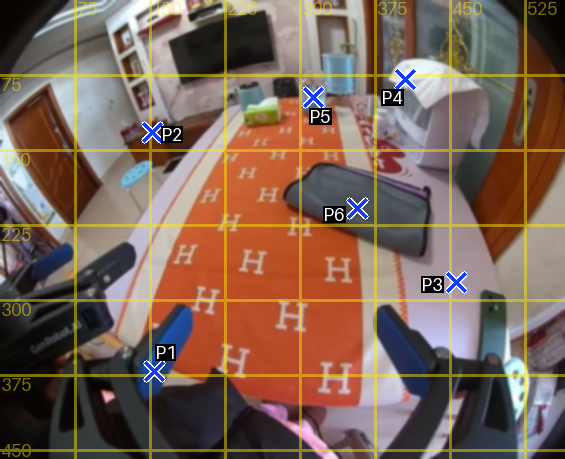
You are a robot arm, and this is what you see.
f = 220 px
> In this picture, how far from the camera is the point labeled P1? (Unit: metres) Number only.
0.068
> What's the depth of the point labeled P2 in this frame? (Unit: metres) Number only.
1.911
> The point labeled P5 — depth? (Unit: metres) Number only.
0.685
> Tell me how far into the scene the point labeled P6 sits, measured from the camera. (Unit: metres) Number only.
0.406
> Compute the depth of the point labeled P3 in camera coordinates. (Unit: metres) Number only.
0.293
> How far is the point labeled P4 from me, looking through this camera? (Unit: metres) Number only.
0.375
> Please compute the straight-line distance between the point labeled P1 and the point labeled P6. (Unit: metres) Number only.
0.412
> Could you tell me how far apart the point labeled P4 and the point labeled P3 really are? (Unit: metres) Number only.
0.507
